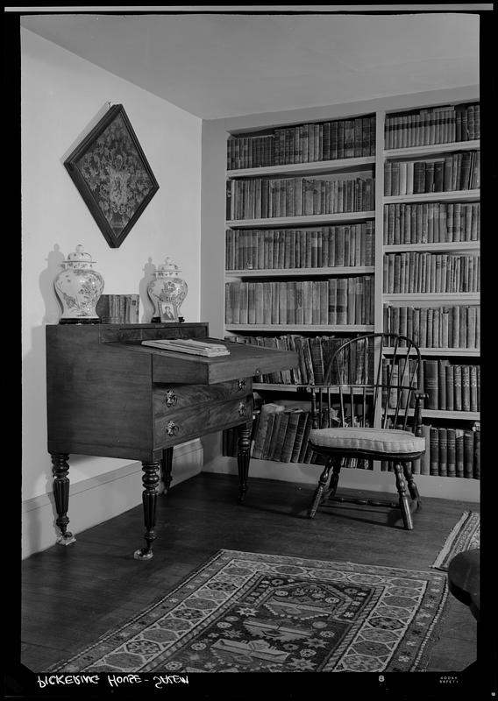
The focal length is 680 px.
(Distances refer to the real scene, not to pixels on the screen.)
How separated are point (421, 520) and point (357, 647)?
5.04 feet

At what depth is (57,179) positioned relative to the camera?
3.30 meters

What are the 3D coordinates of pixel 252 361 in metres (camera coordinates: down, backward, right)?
(0.05, -3.30, 0.01)

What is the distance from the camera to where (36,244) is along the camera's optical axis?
3168 millimetres

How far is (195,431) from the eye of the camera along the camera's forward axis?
335 cm

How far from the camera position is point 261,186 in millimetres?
4574

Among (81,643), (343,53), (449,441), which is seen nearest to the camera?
(81,643)

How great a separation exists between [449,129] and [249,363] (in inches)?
79.2

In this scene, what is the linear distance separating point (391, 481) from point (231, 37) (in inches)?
106

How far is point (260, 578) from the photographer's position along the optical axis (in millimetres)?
2812

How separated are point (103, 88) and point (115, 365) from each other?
5.22 feet

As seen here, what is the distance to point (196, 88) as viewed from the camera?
4027mm

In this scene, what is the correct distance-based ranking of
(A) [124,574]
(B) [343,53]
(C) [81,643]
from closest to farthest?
(C) [81,643] < (A) [124,574] < (B) [343,53]

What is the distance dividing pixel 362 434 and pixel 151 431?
1135 mm

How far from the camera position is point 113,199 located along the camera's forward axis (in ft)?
12.1

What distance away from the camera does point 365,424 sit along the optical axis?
4.30m

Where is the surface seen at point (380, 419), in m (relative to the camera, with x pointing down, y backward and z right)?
(0.43, -4.25, 0.82)

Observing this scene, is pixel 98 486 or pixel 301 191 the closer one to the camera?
pixel 98 486

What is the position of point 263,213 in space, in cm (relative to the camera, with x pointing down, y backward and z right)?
(-92, -457, 10)

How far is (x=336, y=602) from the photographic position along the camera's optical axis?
257cm

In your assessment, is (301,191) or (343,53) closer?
(343,53)

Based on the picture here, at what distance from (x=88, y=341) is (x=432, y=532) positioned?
1.94 meters

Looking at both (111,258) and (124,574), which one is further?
(111,258)
